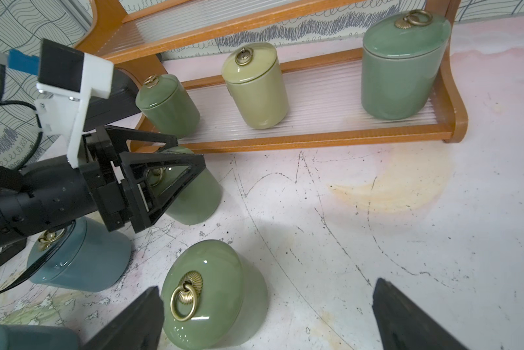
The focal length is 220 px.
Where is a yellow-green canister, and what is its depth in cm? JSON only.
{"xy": [251, 69], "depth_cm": 27.4}
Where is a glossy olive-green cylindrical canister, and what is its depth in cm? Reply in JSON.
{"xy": [405, 41], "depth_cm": 21.5}
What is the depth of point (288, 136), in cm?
31.2
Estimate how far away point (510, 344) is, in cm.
16.5
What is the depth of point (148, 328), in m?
0.086
